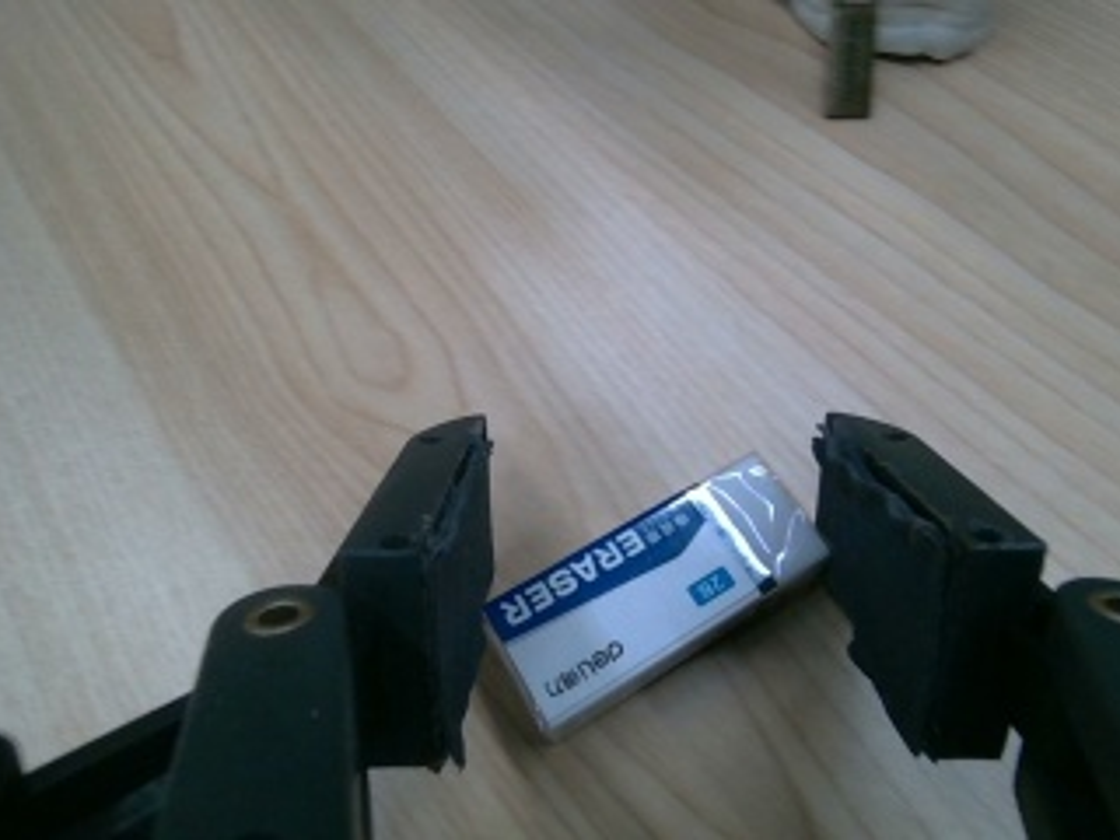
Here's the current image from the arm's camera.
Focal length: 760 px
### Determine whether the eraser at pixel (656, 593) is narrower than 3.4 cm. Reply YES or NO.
YES

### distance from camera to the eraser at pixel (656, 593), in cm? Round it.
Approximately 8 cm.

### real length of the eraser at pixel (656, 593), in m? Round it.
Somewhere around 0.04 m.

